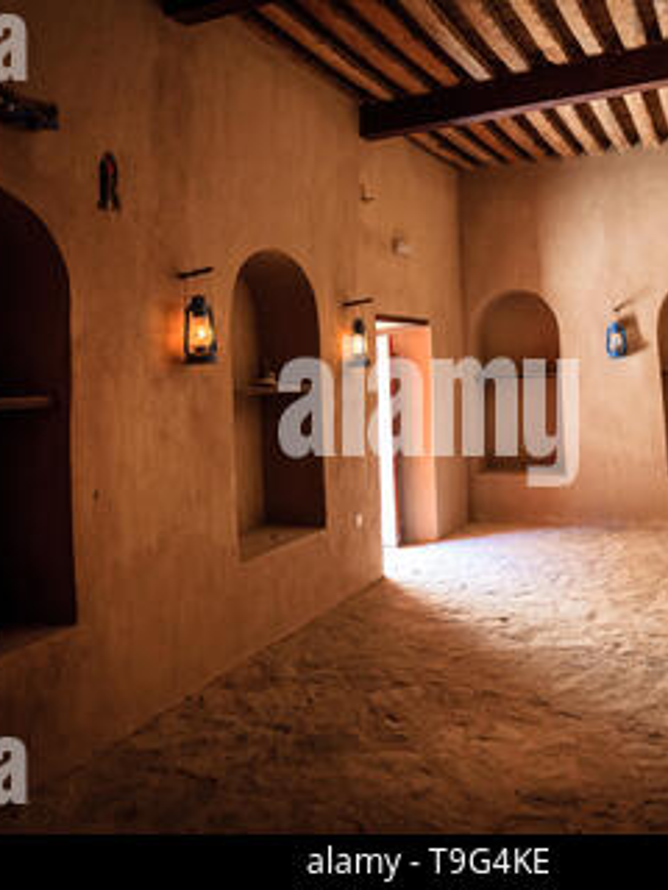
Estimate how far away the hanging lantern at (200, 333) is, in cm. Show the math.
Edge pixels: (200, 293), (200, 364)
True size ≈ 34.8 cm
Size in the image = 364 - 293 = 71 px
Focal length ≈ 780 px
Depth = focal length × true size / size in the image = 780 × 34.8 / 71 = 382.3 cm
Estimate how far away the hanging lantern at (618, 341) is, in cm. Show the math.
Edge pixels: (617, 319), (616, 359)
True size ≈ 39.3 cm
Size in the image = √((617 - 616)² + (359 - 319)²) = 40 px
Depth = focal length × true size / size in the image = 780 × 39.3 / 40 = 766.3 cm
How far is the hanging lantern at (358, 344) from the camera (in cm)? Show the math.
Edge pixels: (357, 317), (360, 366)
True size ≈ 36.2 cm
Size in the image = √((360 - 357)² + (366 - 317)²) = 49 px
Depth = focal length × true size / size in the image = 780 × 36.2 / 49 = 576.2 cm
